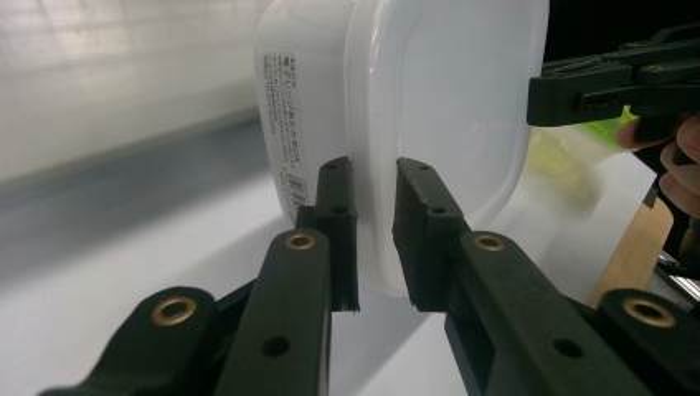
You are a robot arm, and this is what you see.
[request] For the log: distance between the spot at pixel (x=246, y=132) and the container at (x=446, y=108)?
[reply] Approximately 138 mm
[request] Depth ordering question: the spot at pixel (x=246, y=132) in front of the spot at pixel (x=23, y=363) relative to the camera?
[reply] No
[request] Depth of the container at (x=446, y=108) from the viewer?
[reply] Approximately 165 mm
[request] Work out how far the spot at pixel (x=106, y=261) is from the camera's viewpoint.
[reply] Approximately 169 mm
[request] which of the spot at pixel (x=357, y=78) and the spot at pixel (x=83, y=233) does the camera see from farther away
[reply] The spot at pixel (x=83, y=233)
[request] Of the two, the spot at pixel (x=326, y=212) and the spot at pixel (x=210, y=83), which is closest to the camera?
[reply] The spot at pixel (x=326, y=212)
